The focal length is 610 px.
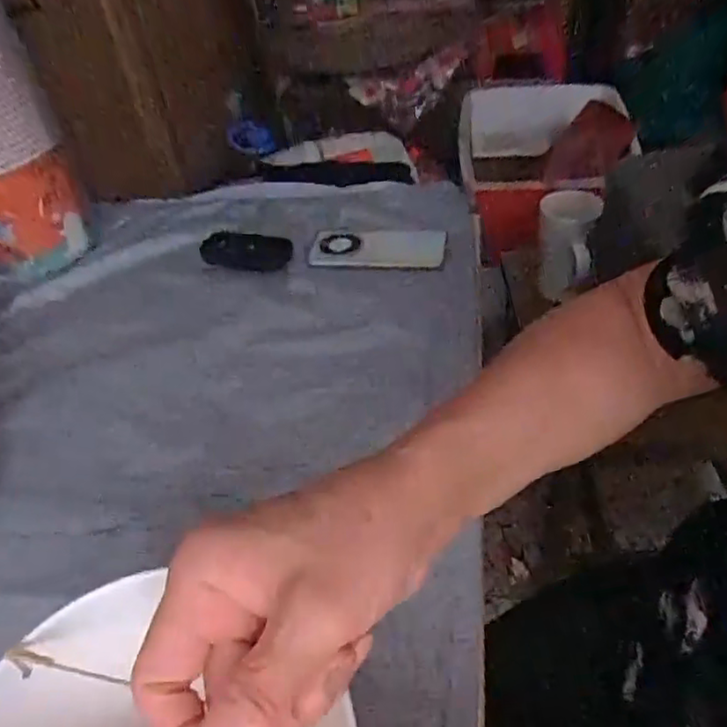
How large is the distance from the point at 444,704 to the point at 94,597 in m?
0.214

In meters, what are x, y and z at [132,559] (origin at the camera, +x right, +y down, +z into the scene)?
(-0.173, 0.146, 0.457)

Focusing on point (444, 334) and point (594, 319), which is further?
point (444, 334)

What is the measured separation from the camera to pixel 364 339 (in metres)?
0.618

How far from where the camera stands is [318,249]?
74.6 cm

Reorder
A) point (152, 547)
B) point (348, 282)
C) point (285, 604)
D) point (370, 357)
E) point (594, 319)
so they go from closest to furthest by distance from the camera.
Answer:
point (285, 604) < point (594, 319) < point (152, 547) < point (370, 357) < point (348, 282)

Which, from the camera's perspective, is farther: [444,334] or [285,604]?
[444,334]

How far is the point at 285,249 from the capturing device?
29.20 inches

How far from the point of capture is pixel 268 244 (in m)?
0.741

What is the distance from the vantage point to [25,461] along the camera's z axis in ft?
1.721

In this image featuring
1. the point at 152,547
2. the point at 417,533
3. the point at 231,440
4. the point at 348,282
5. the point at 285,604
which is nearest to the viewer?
the point at 285,604

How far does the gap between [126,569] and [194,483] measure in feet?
0.266

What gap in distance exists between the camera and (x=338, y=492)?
22.4 centimetres

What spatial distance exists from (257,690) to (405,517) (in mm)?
74

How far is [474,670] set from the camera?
37.8 cm

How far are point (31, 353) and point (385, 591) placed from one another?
0.553 m

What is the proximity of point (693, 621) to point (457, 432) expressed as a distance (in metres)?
0.220

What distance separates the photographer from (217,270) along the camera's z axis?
28.26 inches

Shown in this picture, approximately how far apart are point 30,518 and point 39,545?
0.026 metres

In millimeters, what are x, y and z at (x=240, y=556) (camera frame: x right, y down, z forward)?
(-43, 68, 214)

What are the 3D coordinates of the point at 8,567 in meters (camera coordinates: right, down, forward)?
(-0.264, 0.152, 0.455)

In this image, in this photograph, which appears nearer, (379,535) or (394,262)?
(379,535)

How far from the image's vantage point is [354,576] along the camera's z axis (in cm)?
20.4
